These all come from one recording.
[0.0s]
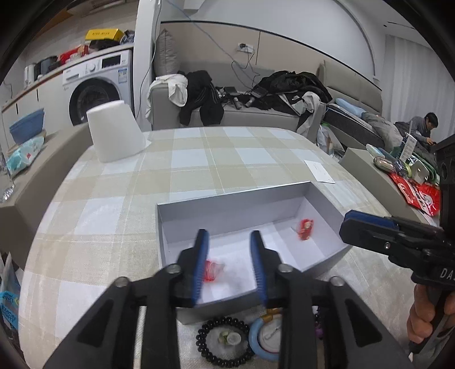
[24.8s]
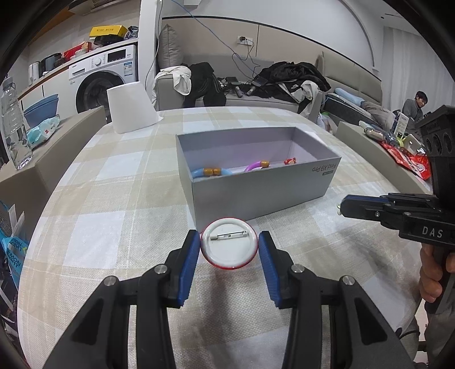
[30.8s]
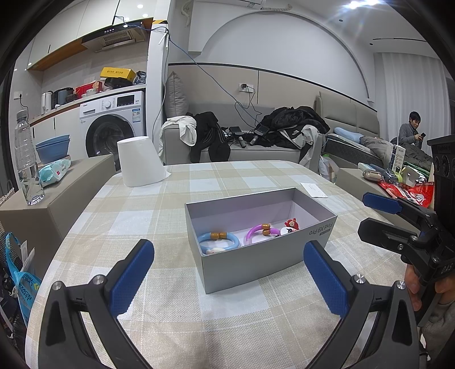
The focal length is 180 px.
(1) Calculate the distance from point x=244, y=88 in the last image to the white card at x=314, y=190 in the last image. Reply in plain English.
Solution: Straight-line distance, point x=244, y=88 in the last image to the white card at x=314, y=190 in the last image: 171.3 cm.
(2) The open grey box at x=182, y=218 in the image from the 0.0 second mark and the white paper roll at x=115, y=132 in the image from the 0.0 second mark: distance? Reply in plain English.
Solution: The actual distance between the open grey box at x=182, y=218 in the image from the 0.0 second mark and the white paper roll at x=115, y=132 in the image from the 0.0 second mark is close to 26.6 cm.
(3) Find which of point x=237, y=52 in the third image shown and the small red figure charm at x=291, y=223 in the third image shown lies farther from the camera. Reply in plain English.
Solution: Given point x=237, y=52 in the third image shown and the small red figure charm at x=291, y=223 in the third image shown, the farther one from the lens is point x=237, y=52 in the third image shown.
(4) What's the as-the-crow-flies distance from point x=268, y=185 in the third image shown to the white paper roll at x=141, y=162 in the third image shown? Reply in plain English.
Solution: Going straight from point x=268, y=185 in the third image shown to the white paper roll at x=141, y=162 in the third image shown covers 32.8 cm.
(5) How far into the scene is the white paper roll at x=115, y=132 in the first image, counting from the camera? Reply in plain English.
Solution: The image puts the white paper roll at x=115, y=132 in the first image at a depth of 29.0 cm.
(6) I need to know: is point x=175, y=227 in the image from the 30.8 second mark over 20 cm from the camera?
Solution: yes
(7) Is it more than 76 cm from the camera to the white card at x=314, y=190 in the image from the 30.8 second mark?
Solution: no
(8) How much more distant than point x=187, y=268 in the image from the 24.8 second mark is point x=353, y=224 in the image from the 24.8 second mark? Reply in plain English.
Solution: The front-to-back separation from point x=187, y=268 in the image from the 24.8 second mark back to point x=353, y=224 in the image from the 24.8 second mark is 10.2 cm.
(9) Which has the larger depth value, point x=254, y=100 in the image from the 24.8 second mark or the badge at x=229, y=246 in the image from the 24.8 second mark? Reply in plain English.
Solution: Measured from the camera, the farther of point x=254, y=100 in the image from the 24.8 second mark and the badge at x=229, y=246 in the image from the 24.8 second mark is point x=254, y=100 in the image from the 24.8 second mark.
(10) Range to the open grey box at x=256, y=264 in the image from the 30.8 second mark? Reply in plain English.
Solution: The z-distance from the camera to the open grey box at x=256, y=264 in the image from the 30.8 second mark is 17.1 cm.
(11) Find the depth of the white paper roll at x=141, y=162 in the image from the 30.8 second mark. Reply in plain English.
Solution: The distance between the lens and the white paper roll at x=141, y=162 in the image from the 30.8 second mark is 39.5 cm.
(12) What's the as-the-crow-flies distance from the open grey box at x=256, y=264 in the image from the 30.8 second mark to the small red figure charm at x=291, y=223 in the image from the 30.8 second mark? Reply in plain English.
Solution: A straight line from the open grey box at x=256, y=264 in the image from the 30.8 second mark to the small red figure charm at x=291, y=223 in the image from the 30.8 second mark would be 11.6 cm long.
